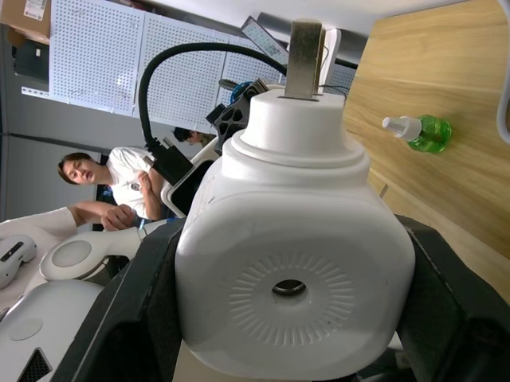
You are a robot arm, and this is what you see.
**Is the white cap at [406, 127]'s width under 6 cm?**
yes

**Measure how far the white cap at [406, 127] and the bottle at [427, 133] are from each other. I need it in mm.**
29

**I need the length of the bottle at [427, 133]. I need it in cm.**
6.7

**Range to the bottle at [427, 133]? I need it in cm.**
37.1

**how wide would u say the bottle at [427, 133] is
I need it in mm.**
40

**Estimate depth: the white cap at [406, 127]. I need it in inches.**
14.4

